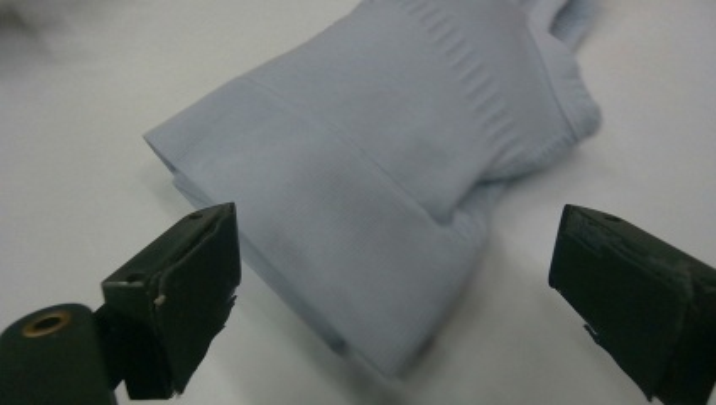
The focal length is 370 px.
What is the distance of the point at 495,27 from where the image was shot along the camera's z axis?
0.202 meters

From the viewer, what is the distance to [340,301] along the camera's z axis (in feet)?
0.445

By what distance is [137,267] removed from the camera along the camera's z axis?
0.210 feet

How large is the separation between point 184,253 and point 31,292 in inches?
5.76

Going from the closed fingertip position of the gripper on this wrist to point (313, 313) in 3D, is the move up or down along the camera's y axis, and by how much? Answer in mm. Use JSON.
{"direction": "down", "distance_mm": 36}

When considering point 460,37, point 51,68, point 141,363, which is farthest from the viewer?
point 51,68

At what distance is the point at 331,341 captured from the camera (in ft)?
0.457

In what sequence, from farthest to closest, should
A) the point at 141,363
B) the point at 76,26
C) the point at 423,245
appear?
the point at 76,26, the point at 423,245, the point at 141,363

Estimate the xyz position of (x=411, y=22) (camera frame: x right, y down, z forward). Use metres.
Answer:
(0.029, -0.098, 0.200)

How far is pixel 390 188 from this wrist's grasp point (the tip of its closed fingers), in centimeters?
4.7

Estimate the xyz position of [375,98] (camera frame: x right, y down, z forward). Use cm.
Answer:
(0.9, -5.0, 17.8)

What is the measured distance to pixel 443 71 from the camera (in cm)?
18.9

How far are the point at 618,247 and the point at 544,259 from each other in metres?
0.088

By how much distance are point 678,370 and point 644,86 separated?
21.5 centimetres

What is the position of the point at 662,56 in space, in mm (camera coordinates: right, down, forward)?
(195, -93, 232)

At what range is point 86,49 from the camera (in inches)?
11.19

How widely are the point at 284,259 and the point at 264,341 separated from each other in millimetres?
33

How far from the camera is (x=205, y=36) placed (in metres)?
0.285

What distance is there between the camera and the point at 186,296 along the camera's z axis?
0.068 meters

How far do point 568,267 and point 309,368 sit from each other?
0.095m

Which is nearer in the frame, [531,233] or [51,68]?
[531,233]

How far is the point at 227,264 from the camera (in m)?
0.084

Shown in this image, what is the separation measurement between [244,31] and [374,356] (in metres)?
0.263

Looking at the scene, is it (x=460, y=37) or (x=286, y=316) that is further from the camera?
(x=460, y=37)

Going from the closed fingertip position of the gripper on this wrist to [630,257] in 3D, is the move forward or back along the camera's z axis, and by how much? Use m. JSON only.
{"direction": "back", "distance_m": 0.043}

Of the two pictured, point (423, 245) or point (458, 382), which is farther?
point (423, 245)

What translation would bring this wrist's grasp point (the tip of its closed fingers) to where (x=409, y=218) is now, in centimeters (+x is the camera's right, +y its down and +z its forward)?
(1.3, 0.0, 4.1)
